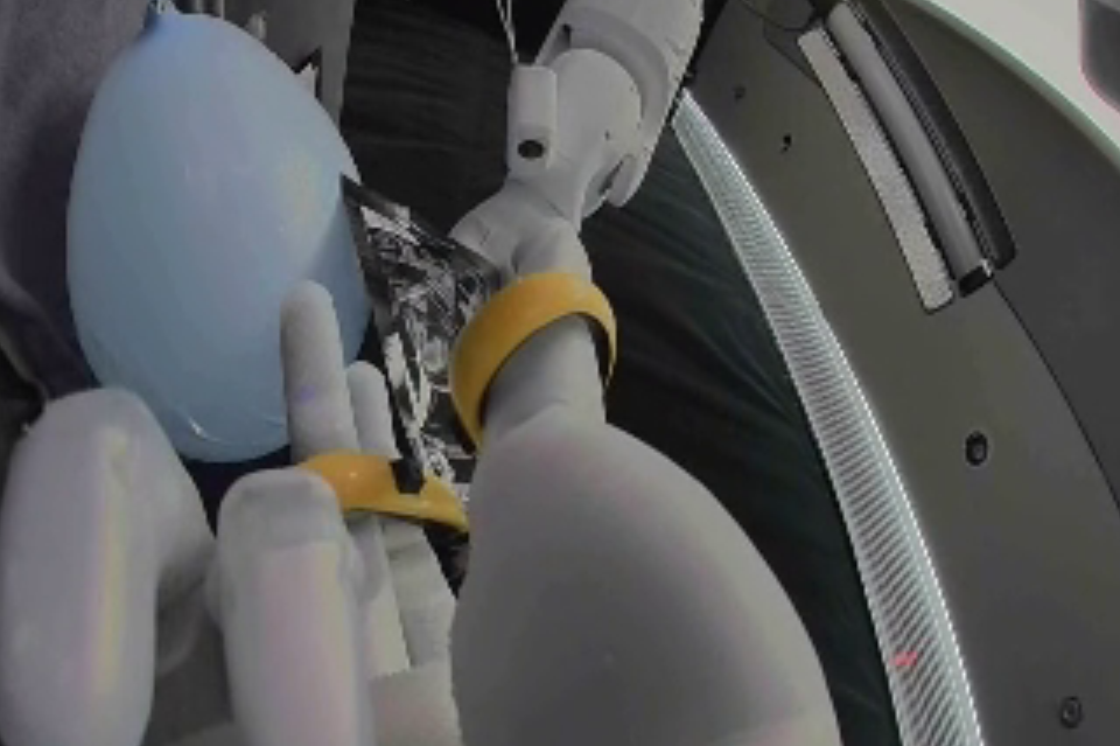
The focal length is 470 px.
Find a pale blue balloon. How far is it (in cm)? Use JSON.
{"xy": [204, 176], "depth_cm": 15.4}
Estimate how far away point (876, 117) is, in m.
0.45
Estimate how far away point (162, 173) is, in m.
0.14
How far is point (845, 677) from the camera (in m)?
1.11
